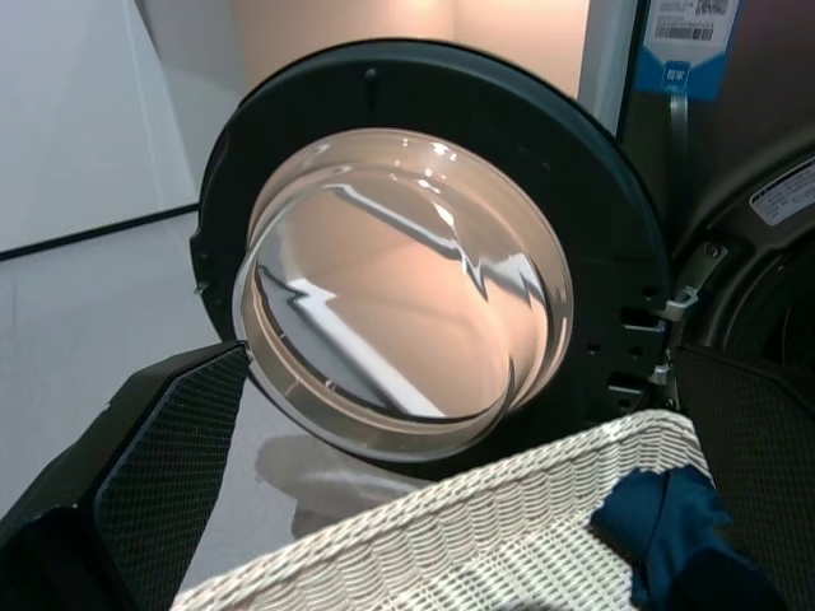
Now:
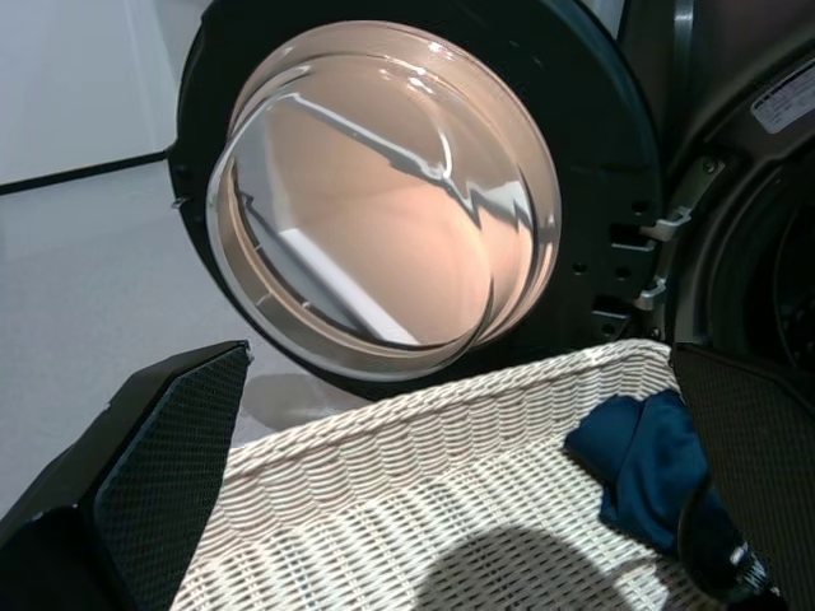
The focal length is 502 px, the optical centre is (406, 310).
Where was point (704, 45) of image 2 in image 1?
[700, 143]
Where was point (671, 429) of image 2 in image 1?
[697, 507]
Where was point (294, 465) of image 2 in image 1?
[330, 565]
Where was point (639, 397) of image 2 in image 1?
[660, 468]
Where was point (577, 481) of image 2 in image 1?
[605, 561]
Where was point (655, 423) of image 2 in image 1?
[680, 501]
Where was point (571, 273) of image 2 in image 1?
[585, 352]
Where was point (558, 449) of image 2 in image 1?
[583, 527]
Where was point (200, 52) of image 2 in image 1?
[223, 155]
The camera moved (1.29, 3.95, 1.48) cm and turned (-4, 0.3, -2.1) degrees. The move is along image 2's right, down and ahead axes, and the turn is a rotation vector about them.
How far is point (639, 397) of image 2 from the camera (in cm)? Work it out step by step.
In image 1: (660, 468)
Lens distortion: small
With the camera's turn undone = (660, 468) rotated by (4, -0.3, 2.1) degrees = (647, 439)
Shift in y = 439 - 397 = 42 px
Pixels from centre = 439 - 310 = 129 px
Depth = (focal length * move down - pixels from centre * move ahead) / shift = (502 * 3.95 - 129 * 1.48) / 42 = (1982.9 - 190.92) / 42 = 1791.98 / 42 = 42.7 cm
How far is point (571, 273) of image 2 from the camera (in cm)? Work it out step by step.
In image 1: (585, 352)
Lens distortion: small
With the camera's turn undone = (585, 352) rotated by (4, -0.3, 2.1) degrees = (580, 323)
Shift in y = 323 - 273 = 50 px
Pixels from centre = 323 - 310 = 13 px
Depth = (focal length * move down - pixels from centre * move ahead) / shift = (502 * 3.95 - 13 * 1.48) / 50 = (1982.9 - 19.24) / 50 = 1963.66 / 50 = 39.3 cm
